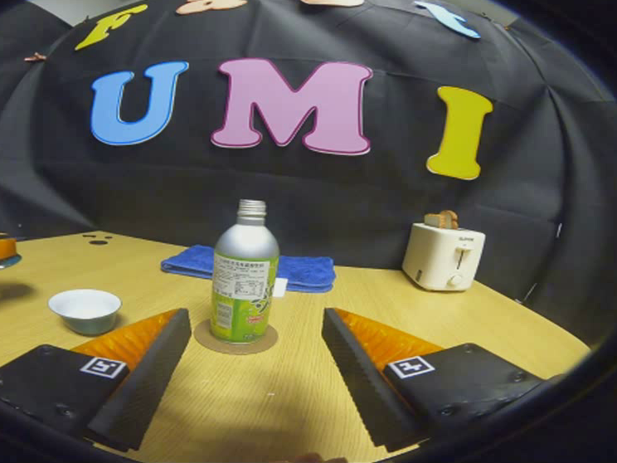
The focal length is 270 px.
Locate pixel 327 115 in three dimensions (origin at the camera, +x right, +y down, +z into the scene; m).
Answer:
(0.055, -0.298, 0.553)

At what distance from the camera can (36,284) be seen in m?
0.258

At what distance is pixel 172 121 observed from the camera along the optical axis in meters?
0.540

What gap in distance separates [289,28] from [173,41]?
1.013 feet

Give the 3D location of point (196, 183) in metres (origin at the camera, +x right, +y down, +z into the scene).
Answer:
(-0.277, -0.135, 0.602)

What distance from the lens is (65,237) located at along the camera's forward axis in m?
0.537

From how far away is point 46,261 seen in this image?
0.353 metres

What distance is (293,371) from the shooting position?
243 millimetres

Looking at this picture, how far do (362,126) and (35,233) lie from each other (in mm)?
949

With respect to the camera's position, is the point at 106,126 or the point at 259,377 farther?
the point at 106,126

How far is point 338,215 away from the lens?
0.639m

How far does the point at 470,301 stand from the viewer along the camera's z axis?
46.6 cm

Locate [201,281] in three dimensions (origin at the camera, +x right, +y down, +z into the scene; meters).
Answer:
(-0.201, 0.112, 0.466)

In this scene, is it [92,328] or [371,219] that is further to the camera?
[371,219]

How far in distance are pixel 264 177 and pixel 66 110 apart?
2.212ft

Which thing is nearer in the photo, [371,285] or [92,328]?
[92,328]

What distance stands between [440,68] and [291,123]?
1.490ft

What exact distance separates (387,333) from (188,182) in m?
0.618

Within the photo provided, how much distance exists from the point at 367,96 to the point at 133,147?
2.021 ft

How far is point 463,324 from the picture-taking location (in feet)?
1.194

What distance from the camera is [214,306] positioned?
0.872 ft
